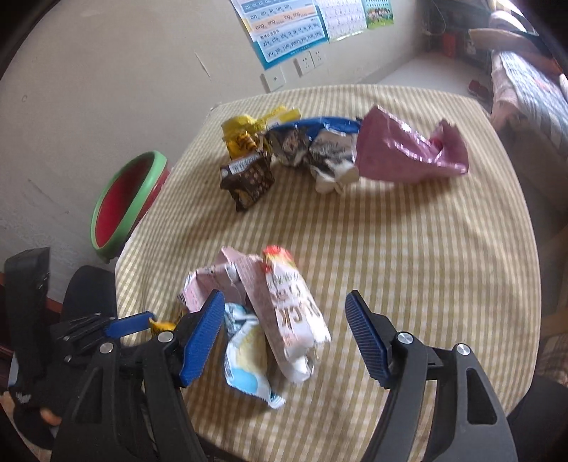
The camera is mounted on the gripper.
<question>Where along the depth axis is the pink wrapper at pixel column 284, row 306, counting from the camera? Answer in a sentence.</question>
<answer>The camera is separated from the pink wrapper at pixel column 284, row 306 by 147mm.</answer>
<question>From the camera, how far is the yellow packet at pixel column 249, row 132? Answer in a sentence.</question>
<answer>The estimated depth of the yellow packet at pixel column 249, row 132 from the camera is 252mm.</answer>
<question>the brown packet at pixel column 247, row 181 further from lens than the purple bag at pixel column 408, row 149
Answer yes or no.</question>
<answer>yes</answer>
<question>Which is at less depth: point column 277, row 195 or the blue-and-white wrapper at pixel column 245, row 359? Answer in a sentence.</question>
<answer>Between point column 277, row 195 and the blue-and-white wrapper at pixel column 245, row 359, the one that comes first in depth is the blue-and-white wrapper at pixel column 245, row 359.</answer>
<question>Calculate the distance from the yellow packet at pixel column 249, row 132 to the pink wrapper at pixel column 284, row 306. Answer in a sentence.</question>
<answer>The vector from the yellow packet at pixel column 249, row 132 to the pink wrapper at pixel column 284, row 306 has a length of 216mm.</answer>
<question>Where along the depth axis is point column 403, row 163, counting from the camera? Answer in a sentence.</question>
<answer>From the viewpoint of this photo, point column 403, row 163 is 171mm away.</answer>
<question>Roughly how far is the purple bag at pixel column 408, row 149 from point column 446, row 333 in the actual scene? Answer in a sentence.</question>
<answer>The direct distance between the purple bag at pixel column 408, row 149 and point column 446, row 333 works out to 164mm.</answer>
